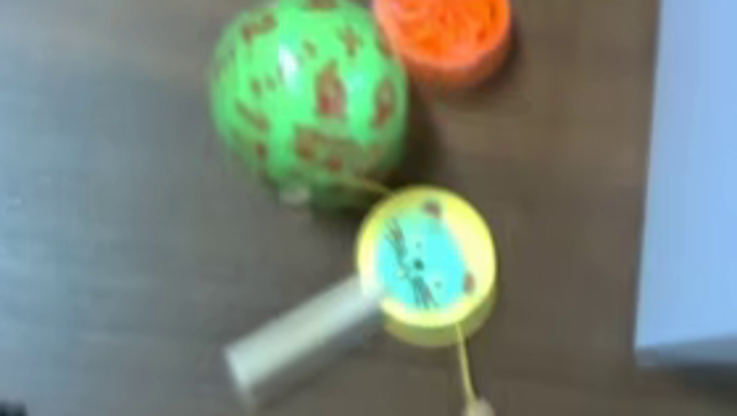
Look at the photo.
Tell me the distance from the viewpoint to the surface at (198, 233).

The surface at (198, 233) sits 314 millimeters from the camera.

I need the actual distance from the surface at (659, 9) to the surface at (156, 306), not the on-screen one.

From the surface at (659, 9) to the surface at (156, 306) it is 234 millimeters.

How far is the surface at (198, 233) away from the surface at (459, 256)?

The straight-line distance between the surface at (198, 233) and the surface at (459, 256) is 94 millimeters.

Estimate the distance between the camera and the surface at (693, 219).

From where the picture was taken, the surface at (693, 219) is about 287 millimeters away.

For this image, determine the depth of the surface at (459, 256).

The depth of the surface at (459, 256) is 312 millimeters.

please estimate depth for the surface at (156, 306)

From the look of it, the surface at (156, 306) is 307 millimeters from the camera.

